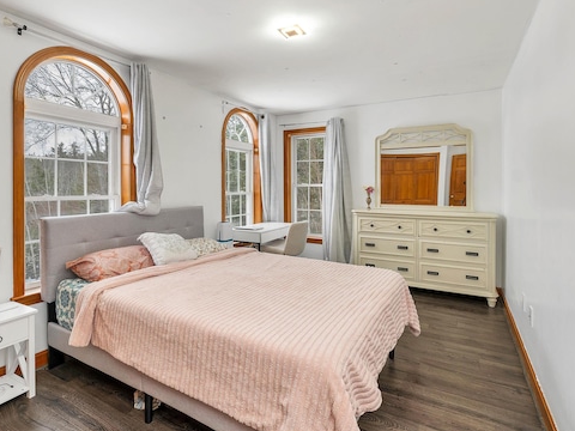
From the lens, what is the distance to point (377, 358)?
1.78 meters

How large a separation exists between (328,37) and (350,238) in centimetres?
299

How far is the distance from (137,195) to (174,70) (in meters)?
1.36

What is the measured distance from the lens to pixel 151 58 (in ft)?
10.1

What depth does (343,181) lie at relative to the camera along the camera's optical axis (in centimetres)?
493

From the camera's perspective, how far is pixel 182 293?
2084mm

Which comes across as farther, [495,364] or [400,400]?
[495,364]

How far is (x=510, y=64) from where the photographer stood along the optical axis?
3335 millimetres

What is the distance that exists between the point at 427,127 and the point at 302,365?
4.01 metres

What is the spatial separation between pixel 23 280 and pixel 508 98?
15.5 ft

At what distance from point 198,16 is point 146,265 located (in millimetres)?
1962

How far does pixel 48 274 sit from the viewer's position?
2.40 m

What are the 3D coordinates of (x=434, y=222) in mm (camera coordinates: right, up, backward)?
(1772, -74, -4163)

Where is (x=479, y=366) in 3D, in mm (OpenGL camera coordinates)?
(1401, -1105, -2555)

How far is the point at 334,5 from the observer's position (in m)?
2.22

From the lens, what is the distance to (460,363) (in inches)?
103

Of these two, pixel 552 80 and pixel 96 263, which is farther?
pixel 96 263

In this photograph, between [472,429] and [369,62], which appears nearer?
[472,429]

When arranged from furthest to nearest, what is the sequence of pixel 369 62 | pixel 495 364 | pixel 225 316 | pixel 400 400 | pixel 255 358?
pixel 369 62, pixel 495 364, pixel 400 400, pixel 225 316, pixel 255 358

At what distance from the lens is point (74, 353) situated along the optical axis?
2281 mm

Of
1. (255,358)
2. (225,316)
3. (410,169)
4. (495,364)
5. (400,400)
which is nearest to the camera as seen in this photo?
(255,358)

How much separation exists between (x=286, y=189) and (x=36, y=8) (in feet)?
12.9

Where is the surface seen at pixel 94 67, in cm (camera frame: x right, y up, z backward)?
(-172, 131, -287)
